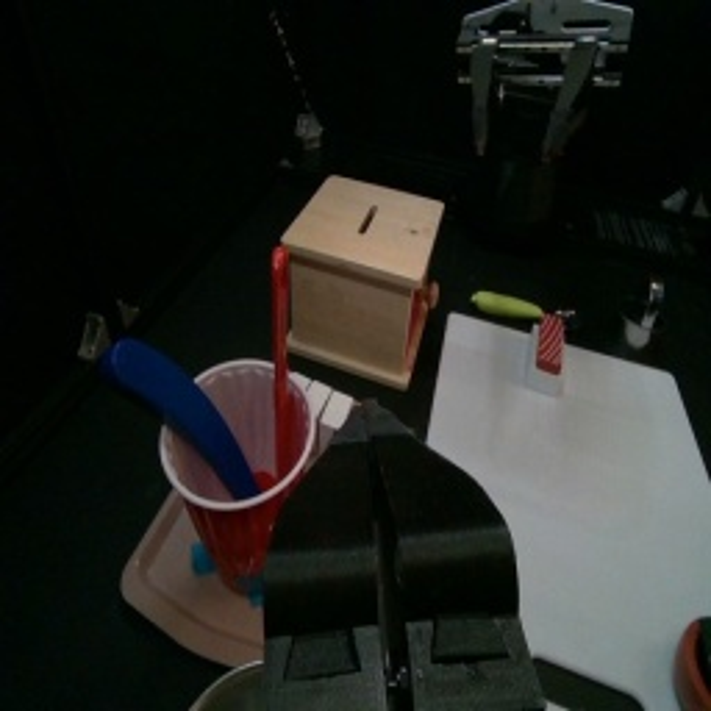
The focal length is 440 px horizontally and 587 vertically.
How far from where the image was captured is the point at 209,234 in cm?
60.1

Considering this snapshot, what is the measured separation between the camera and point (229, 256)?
598 millimetres

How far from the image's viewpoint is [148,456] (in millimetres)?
389

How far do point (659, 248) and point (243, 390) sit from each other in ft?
2.205

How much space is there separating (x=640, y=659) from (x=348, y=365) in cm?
30.4

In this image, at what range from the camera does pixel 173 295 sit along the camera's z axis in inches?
20.98

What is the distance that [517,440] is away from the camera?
16.59 inches

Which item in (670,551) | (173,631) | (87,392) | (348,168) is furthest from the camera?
(348,168)

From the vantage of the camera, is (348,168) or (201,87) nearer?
(201,87)

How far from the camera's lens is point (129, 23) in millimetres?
431

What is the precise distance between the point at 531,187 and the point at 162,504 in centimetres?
54.4

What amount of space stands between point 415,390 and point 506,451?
10.1cm

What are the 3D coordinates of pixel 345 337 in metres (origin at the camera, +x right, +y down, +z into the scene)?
(-0.012, -0.017, 0.454)

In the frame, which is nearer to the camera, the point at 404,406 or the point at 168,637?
the point at 168,637

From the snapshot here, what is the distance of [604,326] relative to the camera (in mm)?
544

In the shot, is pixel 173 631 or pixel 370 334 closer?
pixel 173 631

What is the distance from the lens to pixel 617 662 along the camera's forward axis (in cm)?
30.1

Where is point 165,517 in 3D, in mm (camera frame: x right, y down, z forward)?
(-151, 94, 342)

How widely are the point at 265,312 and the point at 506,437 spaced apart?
0.295 m

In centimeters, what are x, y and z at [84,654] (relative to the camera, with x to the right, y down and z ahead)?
(-18.3, 14.9, 28.9)

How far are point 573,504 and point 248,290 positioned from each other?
1.328 feet

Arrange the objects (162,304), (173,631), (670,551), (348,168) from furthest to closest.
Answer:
(348,168) → (162,304) → (670,551) → (173,631)

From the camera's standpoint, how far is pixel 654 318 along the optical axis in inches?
19.35
